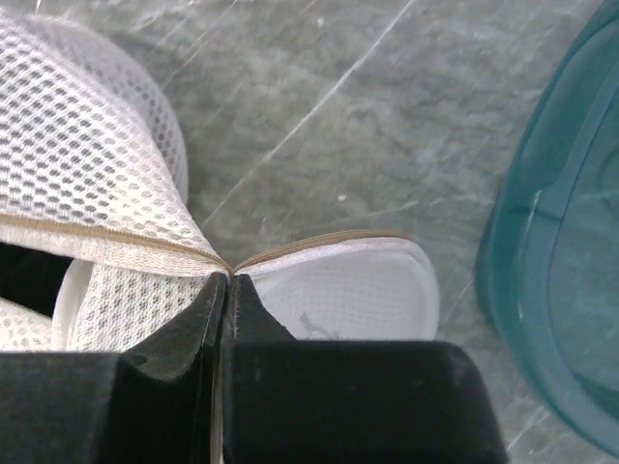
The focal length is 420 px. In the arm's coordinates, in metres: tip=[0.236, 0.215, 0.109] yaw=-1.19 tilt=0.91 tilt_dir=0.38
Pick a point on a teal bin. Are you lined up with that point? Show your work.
Teal bin: pixel (564, 255)
Going straight down, the gripper lands at: (239, 269)
Offset right in the picture: about 0.200 m
Offset up in the picture: about 0.007 m
Picture right, in the arm's axes = (cos(yaw), sin(yaw)) = (cos(-1.19), sin(-1.19)) = (0.372, -0.928)
Picture up, in the arm's axes = (-sin(yaw), cos(yaw)) = (0.928, 0.372)
Move = offset right * picture right + offset up * picture up = 0.200 * (0.372, -0.928) + 0.007 * (0.928, 0.372) = (0.081, -0.183) m
New position = tip + move = (0.236, 0.215) + (0.081, -0.183) = (0.317, 0.032) m
Distance to move = sqrt(0.081^2 + (-0.183)^2) = 0.200 m
Lined up (within 0.02 m)? 0.200 >= 0.02, so no
